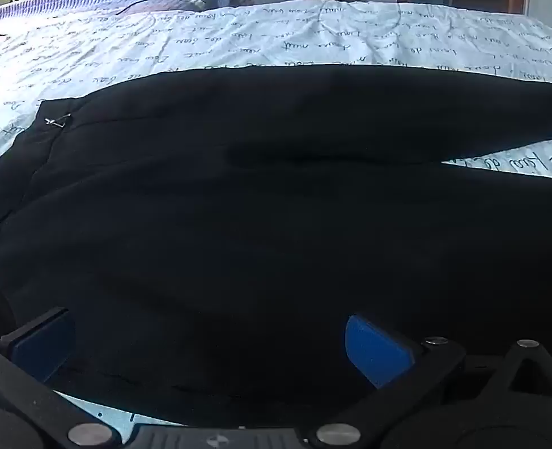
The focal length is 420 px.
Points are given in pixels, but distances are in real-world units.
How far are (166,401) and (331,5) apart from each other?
71.4 centimetres

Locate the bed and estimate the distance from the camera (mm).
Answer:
(165, 42), 575 mm

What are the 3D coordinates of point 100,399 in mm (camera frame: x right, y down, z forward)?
(-80, 84, 174)

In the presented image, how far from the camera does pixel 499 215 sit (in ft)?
0.83

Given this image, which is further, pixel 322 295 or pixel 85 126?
pixel 85 126

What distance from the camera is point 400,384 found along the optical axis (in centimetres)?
7.5

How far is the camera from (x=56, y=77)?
50.9 cm

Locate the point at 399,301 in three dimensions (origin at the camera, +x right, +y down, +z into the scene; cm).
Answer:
(6.4, 3.9, 21.0)

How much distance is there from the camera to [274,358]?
0.636ft

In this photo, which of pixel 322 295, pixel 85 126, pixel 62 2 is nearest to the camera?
pixel 322 295

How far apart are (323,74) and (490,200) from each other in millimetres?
222

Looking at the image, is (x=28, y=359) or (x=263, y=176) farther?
(x=263, y=176)

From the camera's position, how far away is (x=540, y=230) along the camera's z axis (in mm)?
236

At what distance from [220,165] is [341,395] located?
17.8cm

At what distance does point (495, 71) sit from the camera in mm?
453

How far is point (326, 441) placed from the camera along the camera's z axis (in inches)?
2.32

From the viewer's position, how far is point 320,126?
33.6 centimetres

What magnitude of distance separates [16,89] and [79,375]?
19.33 inches
